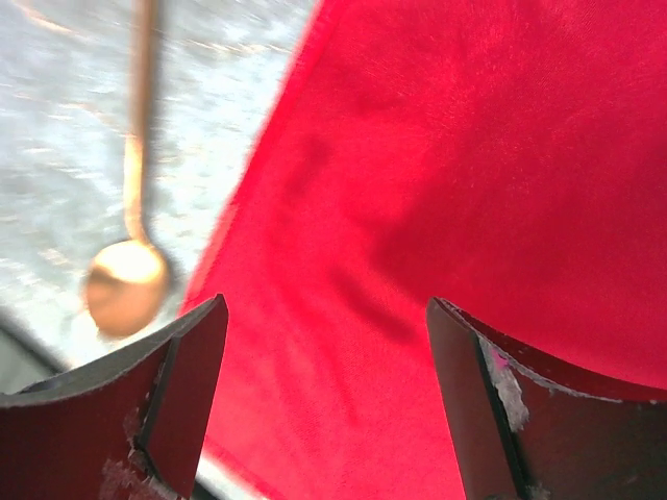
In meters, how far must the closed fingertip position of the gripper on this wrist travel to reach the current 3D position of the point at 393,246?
0.043

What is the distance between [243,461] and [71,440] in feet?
0.659

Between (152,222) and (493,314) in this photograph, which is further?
(152,222)

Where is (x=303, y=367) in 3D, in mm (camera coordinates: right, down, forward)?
(-14, 58, 204)

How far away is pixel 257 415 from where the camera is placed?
223 millimetres

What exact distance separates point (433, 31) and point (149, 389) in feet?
0.473

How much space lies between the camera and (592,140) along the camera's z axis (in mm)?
138

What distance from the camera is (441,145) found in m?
0.155

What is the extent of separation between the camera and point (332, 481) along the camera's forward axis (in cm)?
21.9

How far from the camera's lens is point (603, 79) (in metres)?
0.133

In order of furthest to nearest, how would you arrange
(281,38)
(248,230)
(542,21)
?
1. (248,230)
2. (281,38)
3. (542,21)

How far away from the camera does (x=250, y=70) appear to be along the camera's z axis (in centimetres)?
17.1

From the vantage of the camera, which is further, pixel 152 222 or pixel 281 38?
pixel 152 222

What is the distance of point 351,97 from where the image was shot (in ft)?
0.526

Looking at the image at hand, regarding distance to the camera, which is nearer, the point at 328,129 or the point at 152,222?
the point at 328,129

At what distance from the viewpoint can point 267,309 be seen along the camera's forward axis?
0.661 feet

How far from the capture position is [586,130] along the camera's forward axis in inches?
5.45

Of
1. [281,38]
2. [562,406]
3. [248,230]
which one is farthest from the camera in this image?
[248,230]

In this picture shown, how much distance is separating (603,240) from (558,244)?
0.049ft

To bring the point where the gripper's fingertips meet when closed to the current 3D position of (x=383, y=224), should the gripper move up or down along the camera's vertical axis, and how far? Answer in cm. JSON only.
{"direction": "up", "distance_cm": 3.2}

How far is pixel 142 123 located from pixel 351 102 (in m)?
0.105

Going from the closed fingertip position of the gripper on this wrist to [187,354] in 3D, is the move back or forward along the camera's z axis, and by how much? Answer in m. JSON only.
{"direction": "back", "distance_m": 0.041}

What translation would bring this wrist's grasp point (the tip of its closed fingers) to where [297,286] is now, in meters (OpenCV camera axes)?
(-0.014, -0.004, 0.043)

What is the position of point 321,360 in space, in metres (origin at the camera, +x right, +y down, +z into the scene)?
(-0.005, 0.054, 0.199)

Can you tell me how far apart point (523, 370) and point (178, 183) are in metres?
0.172

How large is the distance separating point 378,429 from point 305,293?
0.078 m

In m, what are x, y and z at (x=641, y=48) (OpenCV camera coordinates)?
(0.098, -0.064, 0.128)
